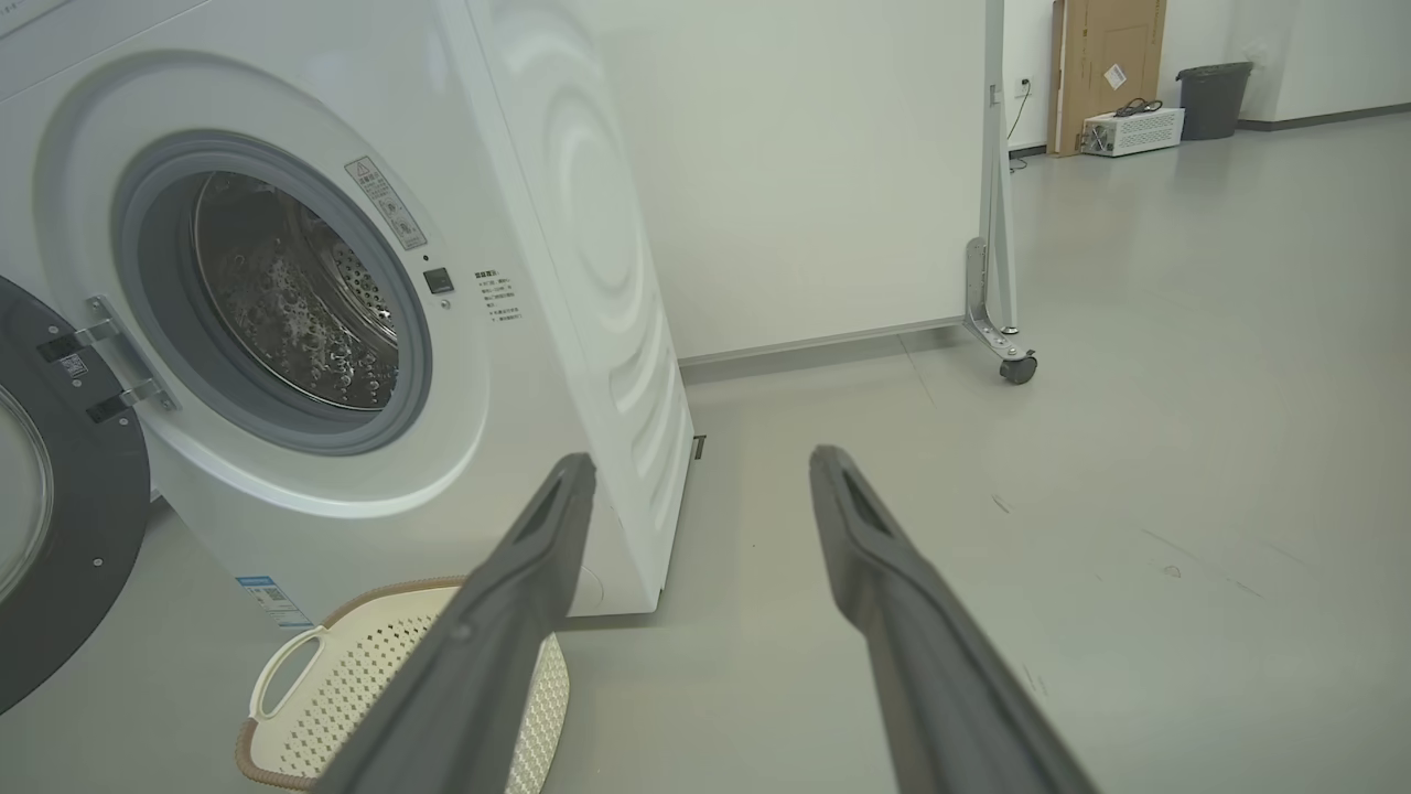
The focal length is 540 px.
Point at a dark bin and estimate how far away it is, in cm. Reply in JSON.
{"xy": [1213, 82], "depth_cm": 224.0}
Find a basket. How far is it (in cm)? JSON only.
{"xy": [331, 674], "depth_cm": 57.5}
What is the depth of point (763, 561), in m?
0.712
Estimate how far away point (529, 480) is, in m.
0.556
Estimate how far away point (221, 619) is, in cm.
84.0
